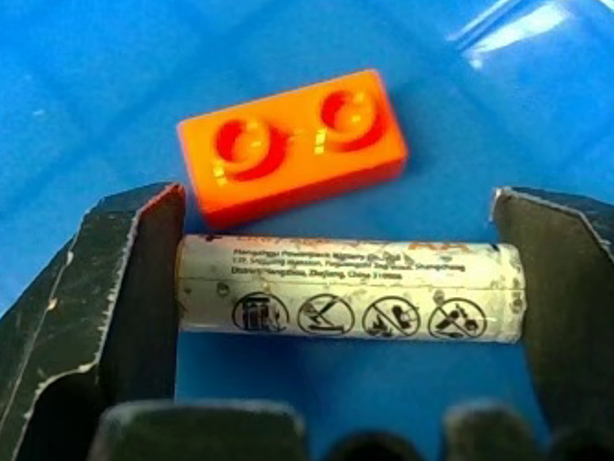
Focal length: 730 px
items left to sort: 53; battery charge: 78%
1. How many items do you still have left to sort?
I have 53 items left to sort.
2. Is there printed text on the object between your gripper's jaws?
Yes, there is.
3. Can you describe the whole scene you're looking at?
I see a small, worn cylindrical battery lying between the two dark jaws of my gripper. Just beyond it is a bright orange toy brick with two studs, and both are on a shiny blue surface.
4. What distance separates the battery at pixel (352,289) from the camera? Tell me briefly.
The depth is 0.105 m.
5. Compared with pixel (342,340), is pixel (260,419) farther from the camera?
nope
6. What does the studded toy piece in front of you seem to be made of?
Shiny plastic
